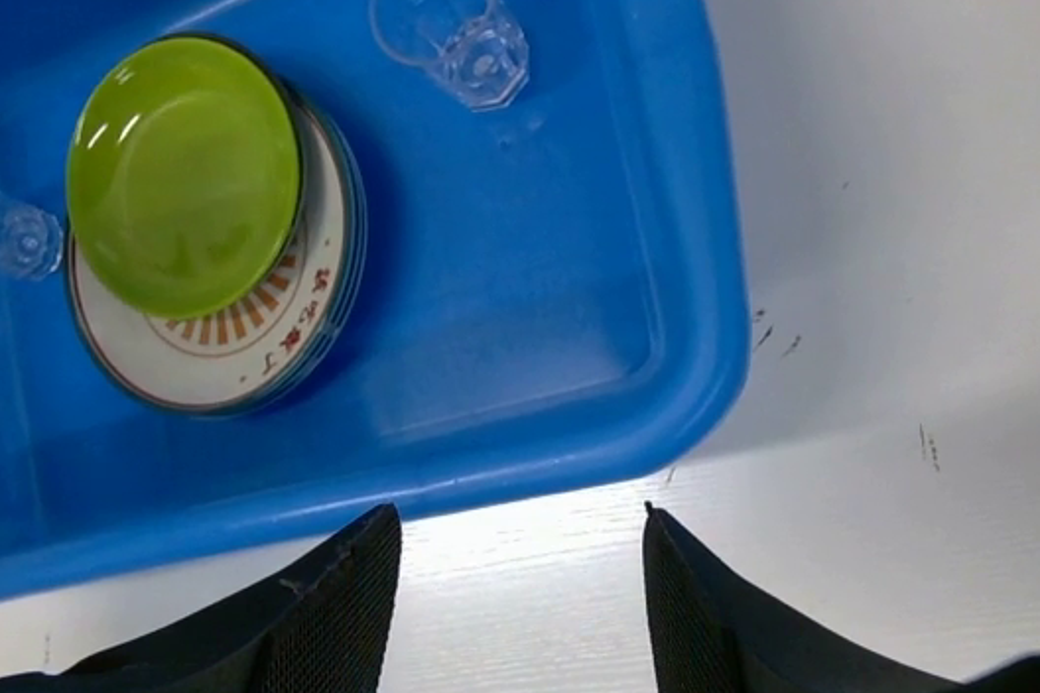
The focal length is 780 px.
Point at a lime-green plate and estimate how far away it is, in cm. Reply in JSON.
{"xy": [184, 156], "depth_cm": 43.8}
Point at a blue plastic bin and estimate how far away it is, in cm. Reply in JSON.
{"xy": [546, 337], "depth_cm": 40.2}
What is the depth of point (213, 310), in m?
0.419
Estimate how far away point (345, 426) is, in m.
0.435
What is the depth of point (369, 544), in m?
0.126
